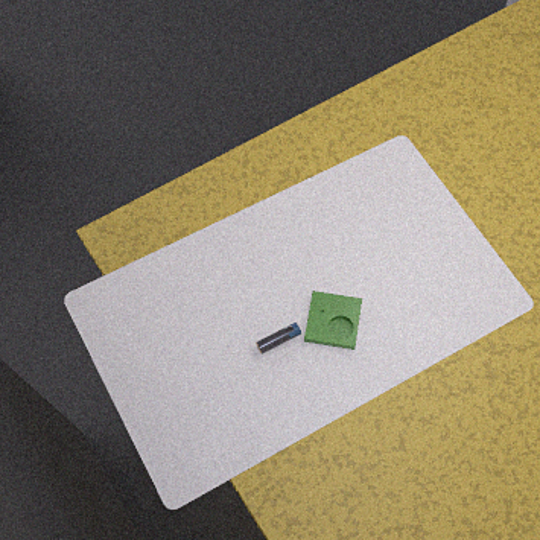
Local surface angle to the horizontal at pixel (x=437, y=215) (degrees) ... 0
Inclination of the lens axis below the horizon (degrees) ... 62
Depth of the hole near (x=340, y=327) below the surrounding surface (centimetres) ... 1.1
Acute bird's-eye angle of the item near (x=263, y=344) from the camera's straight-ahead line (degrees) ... 64
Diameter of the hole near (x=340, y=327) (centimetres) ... 4.0
